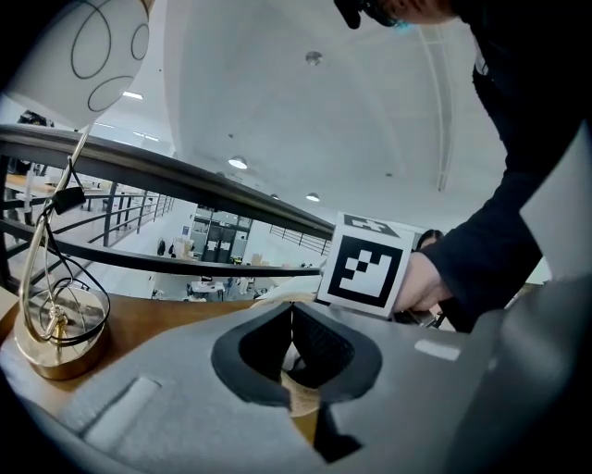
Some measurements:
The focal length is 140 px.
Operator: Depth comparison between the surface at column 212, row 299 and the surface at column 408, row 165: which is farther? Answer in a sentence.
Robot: The surface at column 212, row 299 is the more distant one.
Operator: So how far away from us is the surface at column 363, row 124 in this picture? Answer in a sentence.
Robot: The camera is 8.0 ft from the surface at column 363, row 124.
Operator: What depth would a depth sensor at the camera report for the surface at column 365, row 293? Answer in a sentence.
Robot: Its depth is about 0.4 ft.
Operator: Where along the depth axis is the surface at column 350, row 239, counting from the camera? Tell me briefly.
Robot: Depth: 0.4 ft.
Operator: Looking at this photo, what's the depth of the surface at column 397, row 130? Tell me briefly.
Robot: 7.2 ft from the camera.
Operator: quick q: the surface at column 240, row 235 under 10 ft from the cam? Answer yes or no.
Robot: no
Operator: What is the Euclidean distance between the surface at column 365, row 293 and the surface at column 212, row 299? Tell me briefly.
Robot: Best guess: 20.8 ft.
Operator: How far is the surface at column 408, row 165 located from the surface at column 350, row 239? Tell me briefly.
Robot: Roughly 15.7 ft.
